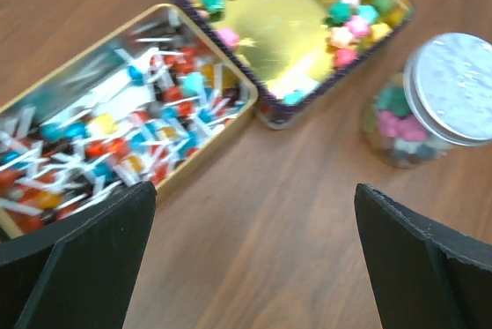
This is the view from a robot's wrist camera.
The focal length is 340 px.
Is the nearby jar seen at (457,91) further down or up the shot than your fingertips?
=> Up.
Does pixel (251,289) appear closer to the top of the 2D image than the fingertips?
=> No.
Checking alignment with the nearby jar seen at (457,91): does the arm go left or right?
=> Right.
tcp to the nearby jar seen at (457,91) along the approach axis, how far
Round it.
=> 10 cm.
